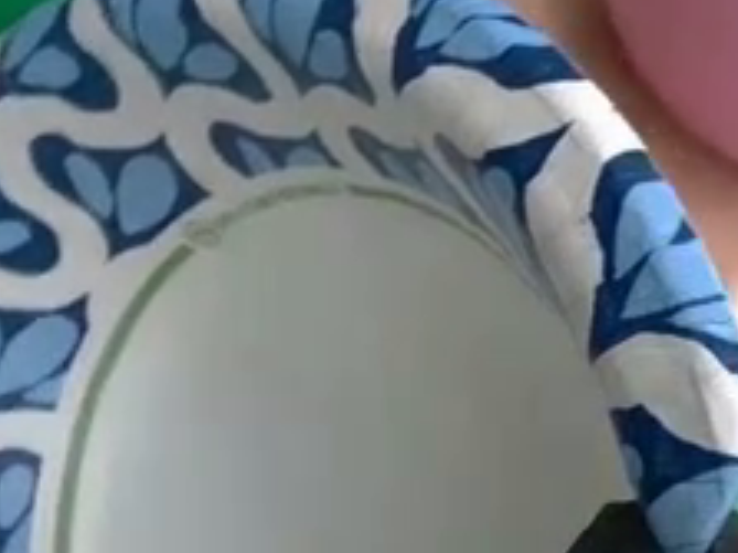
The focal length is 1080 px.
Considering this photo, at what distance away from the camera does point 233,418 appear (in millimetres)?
160

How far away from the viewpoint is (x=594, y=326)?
0.323 feet

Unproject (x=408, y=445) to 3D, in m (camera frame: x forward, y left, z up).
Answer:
(0.143, -0.005, -0.022)

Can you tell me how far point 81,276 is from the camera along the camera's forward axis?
0.544 ft

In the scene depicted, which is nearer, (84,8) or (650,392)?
(650,392)

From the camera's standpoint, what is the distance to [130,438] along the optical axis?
0.548ft

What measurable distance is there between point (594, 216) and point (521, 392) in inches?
1.35

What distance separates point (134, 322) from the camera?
0.166 m

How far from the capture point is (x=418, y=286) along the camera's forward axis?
0.139 m

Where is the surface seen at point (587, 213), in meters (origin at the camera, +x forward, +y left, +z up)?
(0.101, -0.021, 0.006)

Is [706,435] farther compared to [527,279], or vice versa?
[527,279]

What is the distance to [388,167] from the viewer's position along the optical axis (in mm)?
136

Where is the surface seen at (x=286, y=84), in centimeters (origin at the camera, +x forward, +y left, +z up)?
(13.8, 0.9, 2.3)

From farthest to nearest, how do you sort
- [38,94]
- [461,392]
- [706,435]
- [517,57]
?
[38,94]
[461,392]
[517,57]
[706,435]

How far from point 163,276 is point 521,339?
0.059 meters

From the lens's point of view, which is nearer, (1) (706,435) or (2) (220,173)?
(1) (706,435)

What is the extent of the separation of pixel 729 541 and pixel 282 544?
8.1cm

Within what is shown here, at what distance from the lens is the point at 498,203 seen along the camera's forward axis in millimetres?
111

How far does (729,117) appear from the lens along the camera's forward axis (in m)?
0.284

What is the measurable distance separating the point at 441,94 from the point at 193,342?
64mm

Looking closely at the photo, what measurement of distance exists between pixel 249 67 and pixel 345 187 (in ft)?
0.060

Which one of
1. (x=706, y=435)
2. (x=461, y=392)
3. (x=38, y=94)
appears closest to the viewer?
(x=706, y=435)

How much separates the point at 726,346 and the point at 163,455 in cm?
9.6
